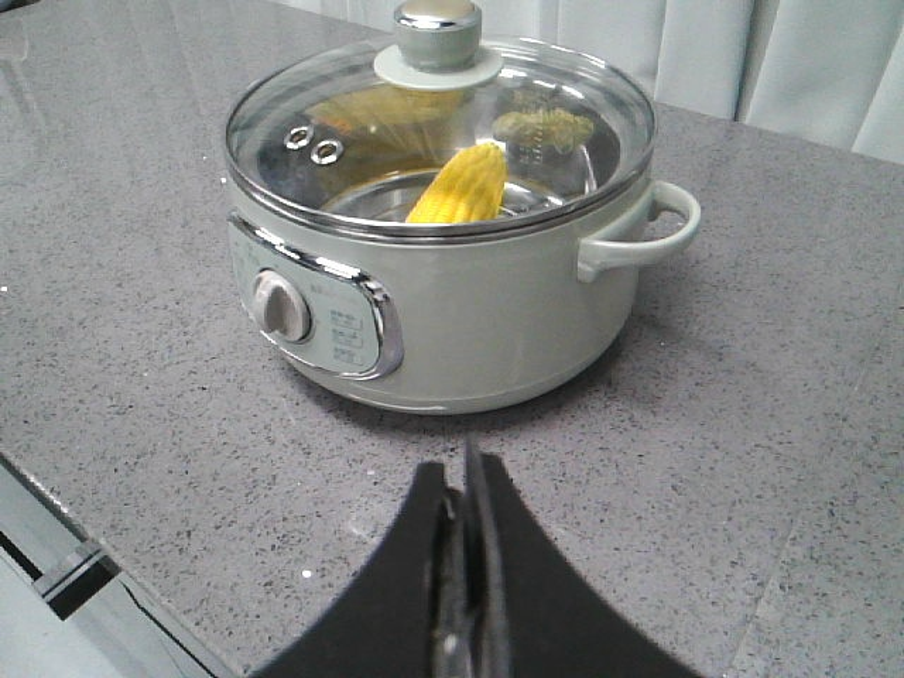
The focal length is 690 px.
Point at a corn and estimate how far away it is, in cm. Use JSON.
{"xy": [466, 189], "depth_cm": 42.9}
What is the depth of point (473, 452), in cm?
12.0
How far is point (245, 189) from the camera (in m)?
0.353
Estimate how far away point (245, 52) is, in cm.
85.6
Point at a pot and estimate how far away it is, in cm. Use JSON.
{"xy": [431, 318], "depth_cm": 33.4}
